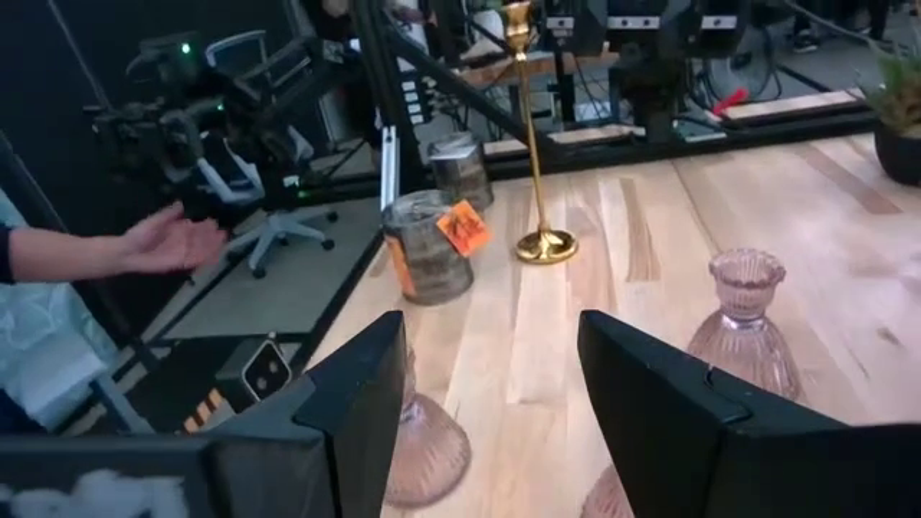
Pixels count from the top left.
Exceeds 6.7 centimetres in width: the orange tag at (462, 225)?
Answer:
nope
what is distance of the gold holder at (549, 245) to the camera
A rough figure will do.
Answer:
50 centimetres, roughly.
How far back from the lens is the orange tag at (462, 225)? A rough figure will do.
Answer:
It's 44 centimetres away.
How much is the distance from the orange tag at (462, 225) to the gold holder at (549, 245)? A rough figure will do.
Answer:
I'd say 11 centimetres.
